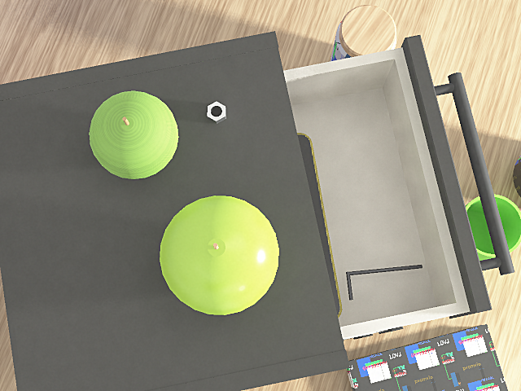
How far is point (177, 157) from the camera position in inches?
22.25

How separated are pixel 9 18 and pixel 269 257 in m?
0.679

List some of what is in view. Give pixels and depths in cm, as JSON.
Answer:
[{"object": "nut", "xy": [214, 107], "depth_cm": 56.8}]

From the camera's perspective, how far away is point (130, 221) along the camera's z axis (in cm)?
55.6

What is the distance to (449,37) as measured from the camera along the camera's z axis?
1014 mm

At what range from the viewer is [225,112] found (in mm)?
564

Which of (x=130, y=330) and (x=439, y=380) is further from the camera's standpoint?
(x=439, y=380)

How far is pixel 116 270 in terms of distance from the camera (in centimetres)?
54.9

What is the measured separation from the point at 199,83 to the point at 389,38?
353mm

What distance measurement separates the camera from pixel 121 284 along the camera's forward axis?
54.7 centimetres

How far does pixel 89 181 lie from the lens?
56.2cm

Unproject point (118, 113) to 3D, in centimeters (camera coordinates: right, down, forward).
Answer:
(-9.2, -5.3, 51.5)

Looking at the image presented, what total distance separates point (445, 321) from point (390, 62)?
0.429 m

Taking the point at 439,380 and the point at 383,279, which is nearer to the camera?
the point at 383,279

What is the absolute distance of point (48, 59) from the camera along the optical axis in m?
1.012

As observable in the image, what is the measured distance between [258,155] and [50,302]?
0.579 feet

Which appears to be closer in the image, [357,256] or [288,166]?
[288,166]

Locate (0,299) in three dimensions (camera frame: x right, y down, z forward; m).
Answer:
(-0.312, 0.125, 0.950)
